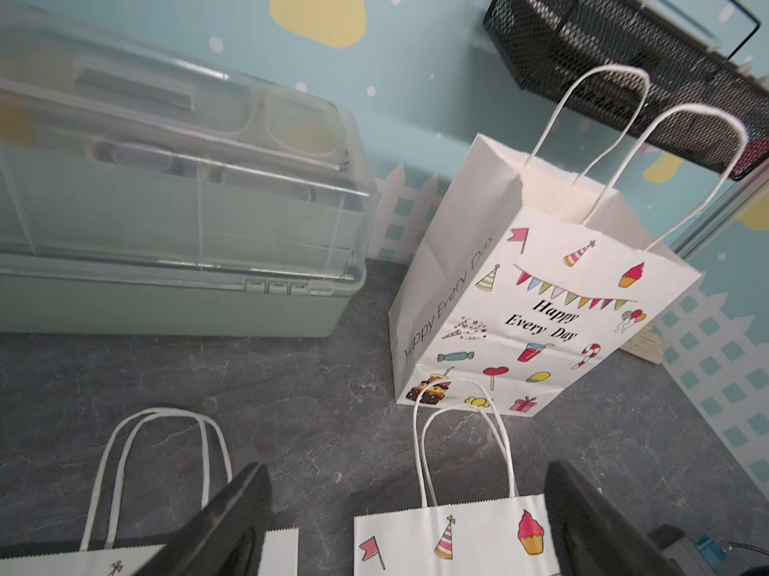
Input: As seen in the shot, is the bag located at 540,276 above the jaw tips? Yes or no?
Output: Yes
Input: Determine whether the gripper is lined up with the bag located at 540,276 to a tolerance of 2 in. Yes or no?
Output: No
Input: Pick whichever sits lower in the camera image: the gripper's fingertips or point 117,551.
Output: Point 117,551
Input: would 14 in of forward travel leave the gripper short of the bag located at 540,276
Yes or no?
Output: No
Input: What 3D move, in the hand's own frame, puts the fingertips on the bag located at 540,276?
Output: 4.8 in right, then 1.4 in down, then 8.4 in forward
